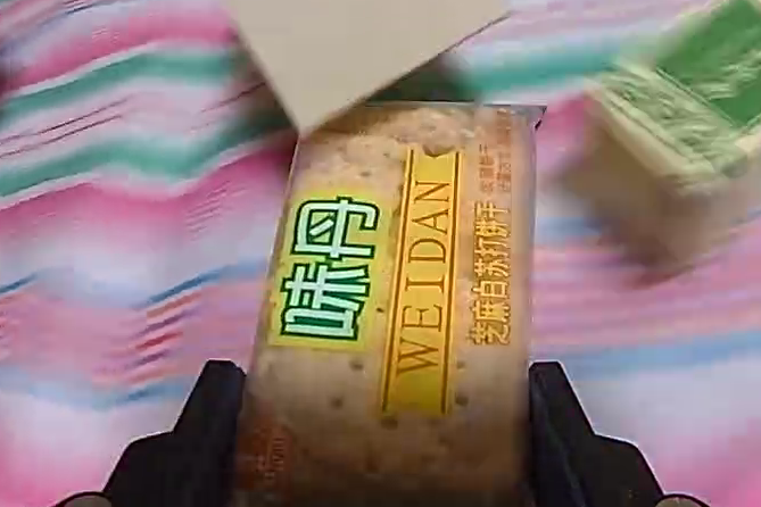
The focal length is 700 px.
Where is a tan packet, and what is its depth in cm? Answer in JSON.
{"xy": [386, 396], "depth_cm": 11.4}
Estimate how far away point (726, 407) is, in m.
0.111
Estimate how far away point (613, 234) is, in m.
0.141
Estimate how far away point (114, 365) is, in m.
0.177
